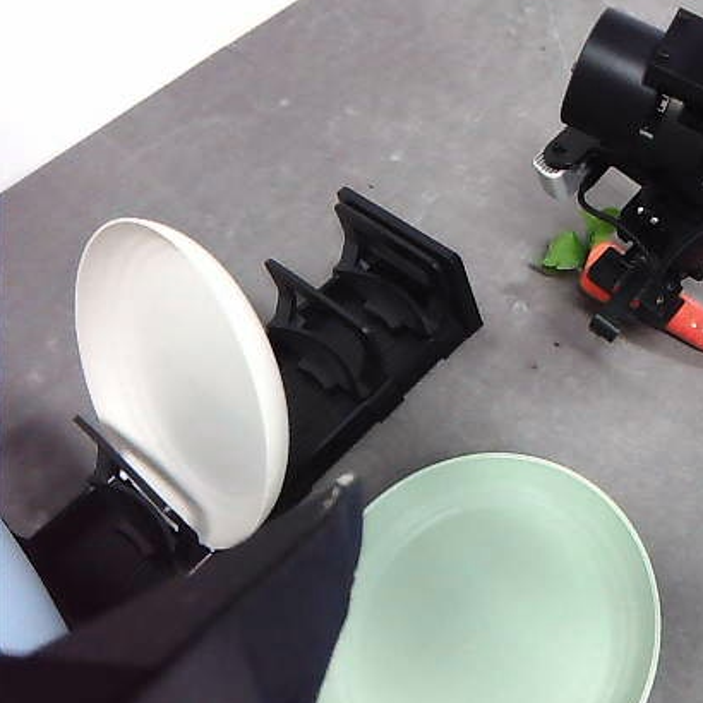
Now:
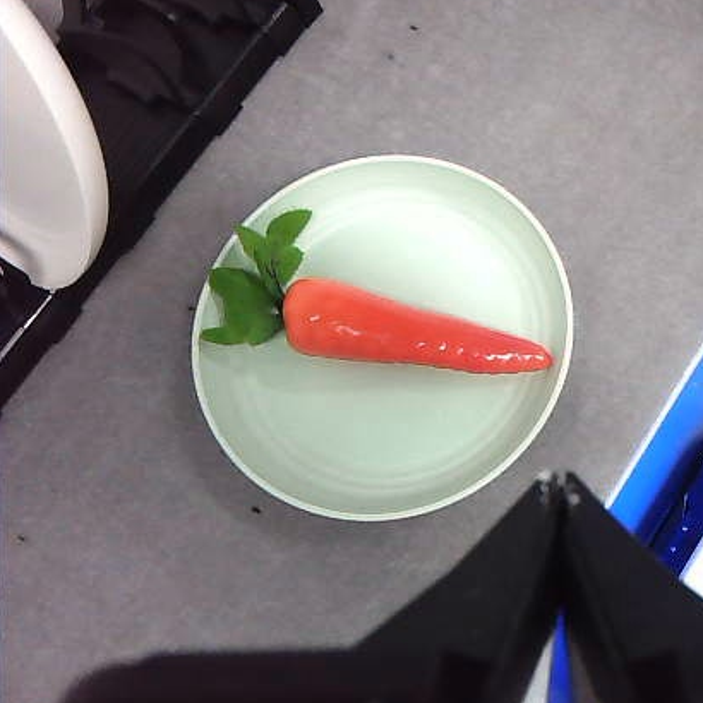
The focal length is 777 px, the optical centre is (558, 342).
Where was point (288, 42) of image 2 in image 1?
[451, 348]
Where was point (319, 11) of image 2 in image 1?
[480, 324]
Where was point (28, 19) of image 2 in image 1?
[261, 336]
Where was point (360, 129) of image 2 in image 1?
[500, 427]
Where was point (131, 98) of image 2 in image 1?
[314, 384]
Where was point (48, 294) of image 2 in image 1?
[209, 552]
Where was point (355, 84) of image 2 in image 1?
[501, 388]
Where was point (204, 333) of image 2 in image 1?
hidden
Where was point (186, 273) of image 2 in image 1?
hidden
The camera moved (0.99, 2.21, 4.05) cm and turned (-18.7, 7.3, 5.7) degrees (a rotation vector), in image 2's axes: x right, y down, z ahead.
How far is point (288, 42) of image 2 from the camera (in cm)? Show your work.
In image 1: (451, 348)
Lens distortion: small
Corrected for the turn = (451, 348) rotated by (18.7, -7.3, -5.7) degrees = (327, 99)
Shift in y = 99 - 42 = 57 px
Pixels from centre = 99 - 342 = -243 px
Depth = (focal length * move down - pixels from centre * move ahead) / shift = (777 * 2.21 - (-243) * 4.05) / 57 = (1717.17 - (-984.15)) / 57 = 2701.32 / 57 = 47.4 cm
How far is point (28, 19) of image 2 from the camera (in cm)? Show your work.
In image 1: (261, 336)
Lens distortion: small
Corrected for the turn = (261, 336) rotated by (18.7, -7.3, -5.7) degrees = (108, 103)
Shift in y = 103 - 19 = 84 px
Pixels from centre = 103 - 342 = -239 px
Depth = (focal length * move down - pixels from centre * move ahead) / shift = (777 * 2.21 - (-239) * 4.05) / 84 = (1717.17 - (-967.95)) / 84 = 2685.12 / 84 = 32.0 cm
